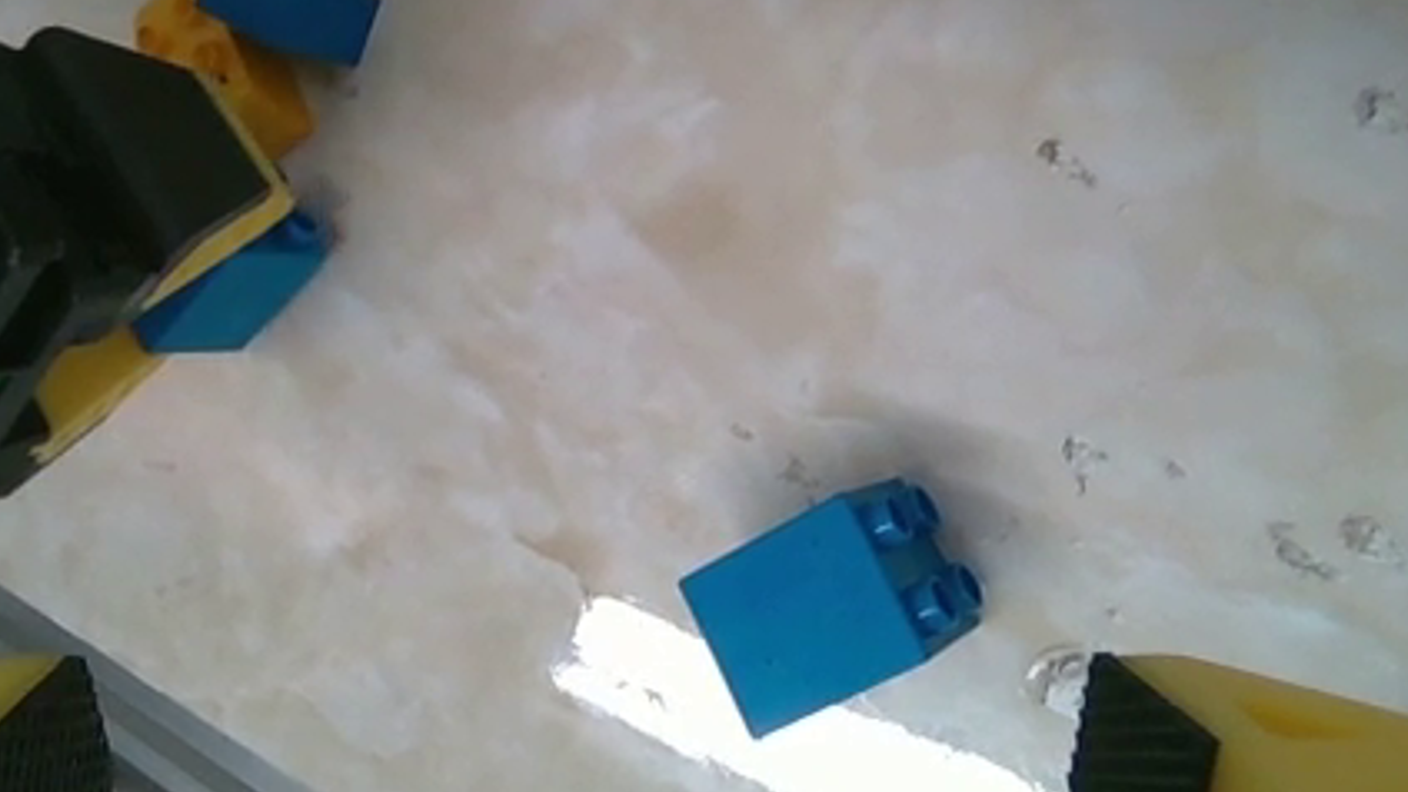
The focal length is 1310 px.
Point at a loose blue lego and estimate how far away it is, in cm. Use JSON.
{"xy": [827, 600], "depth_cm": 23.1}
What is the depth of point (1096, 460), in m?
0.238
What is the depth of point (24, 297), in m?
0.237
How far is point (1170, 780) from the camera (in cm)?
8.0
